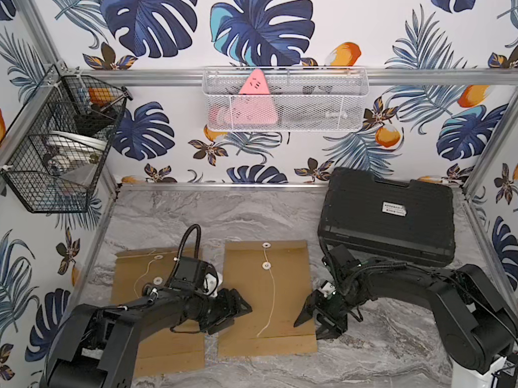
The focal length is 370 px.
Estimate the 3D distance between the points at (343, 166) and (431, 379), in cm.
67.4
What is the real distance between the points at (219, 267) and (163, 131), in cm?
44.6
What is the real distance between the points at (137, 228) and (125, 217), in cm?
6.5
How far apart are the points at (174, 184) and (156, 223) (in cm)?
19.8
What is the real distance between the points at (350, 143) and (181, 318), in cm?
74.9
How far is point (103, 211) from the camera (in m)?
1.24
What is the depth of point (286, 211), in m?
1.18
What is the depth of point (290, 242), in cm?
109.7
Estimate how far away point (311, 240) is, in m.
1.11
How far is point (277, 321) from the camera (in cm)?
94.6
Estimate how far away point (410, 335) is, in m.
0.92
